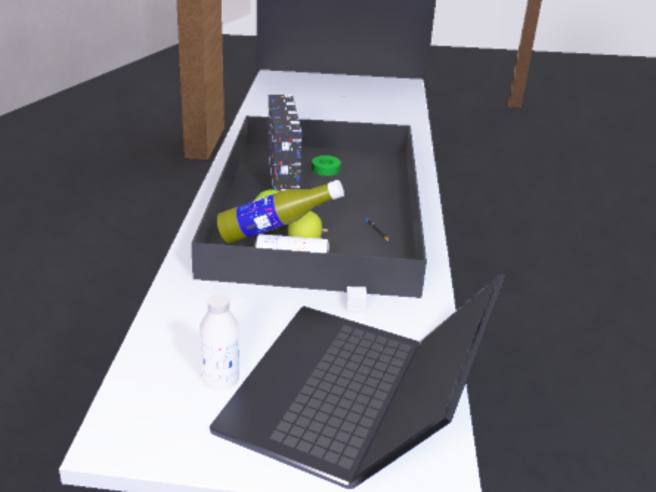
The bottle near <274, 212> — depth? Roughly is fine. Roughly 4 ft from the viewpoint.
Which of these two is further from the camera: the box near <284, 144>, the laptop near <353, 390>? The box is deeper.
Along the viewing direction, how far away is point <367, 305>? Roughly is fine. It's 4 ft away.
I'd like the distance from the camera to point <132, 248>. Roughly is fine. Maybe 9 ft.
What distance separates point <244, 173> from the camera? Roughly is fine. Looks like 5 ft.
